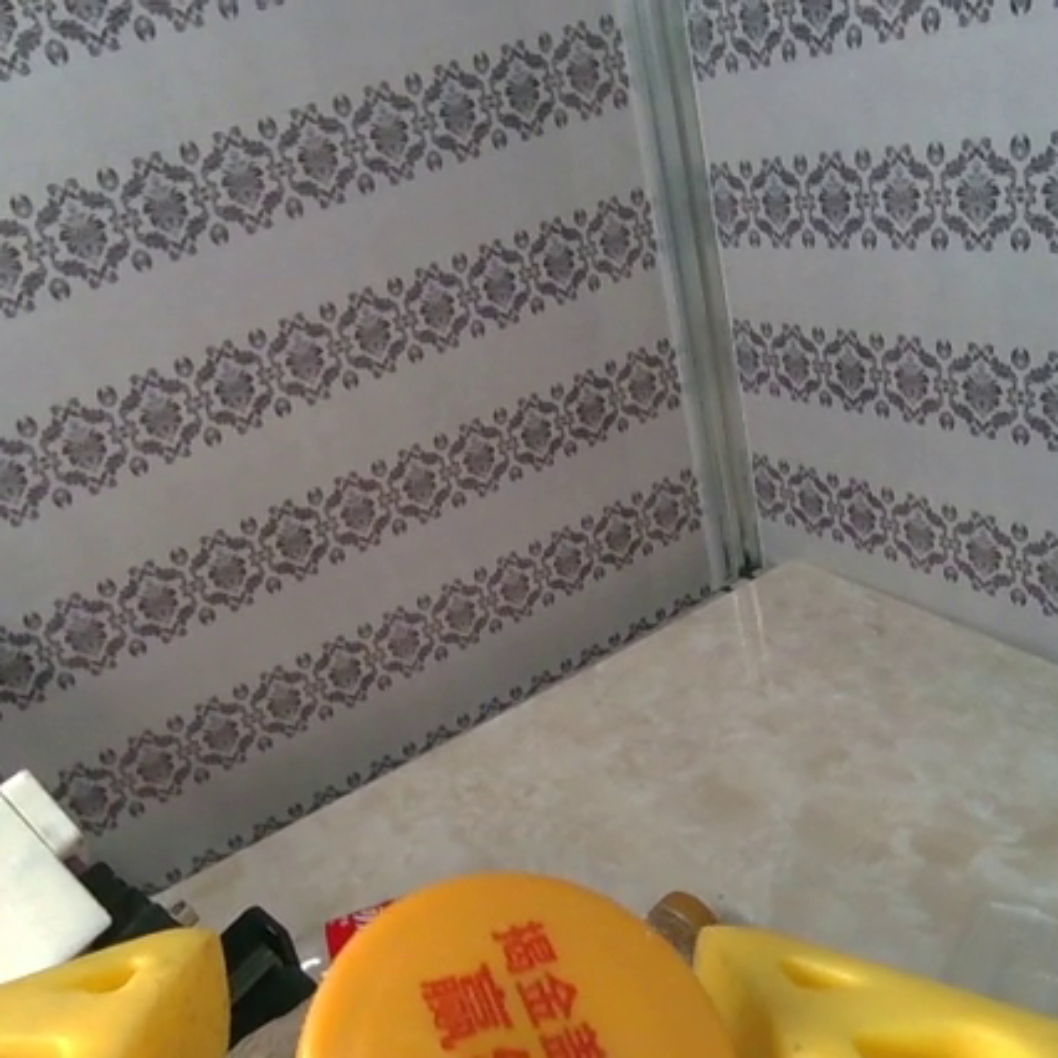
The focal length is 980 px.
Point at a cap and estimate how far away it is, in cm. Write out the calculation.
Pixel: (507, 1036)
Edges: (304, 1033), (726, 1033)
Size in the image = 726 - 304 = 422 px
True size ≈ 3.1 cm
Depth = focal length · true size / size in the image = 980 · 3.1 / 422 = 7.2 cm
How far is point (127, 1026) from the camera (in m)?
0.071
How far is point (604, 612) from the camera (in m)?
0.979
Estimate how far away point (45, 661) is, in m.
0.744
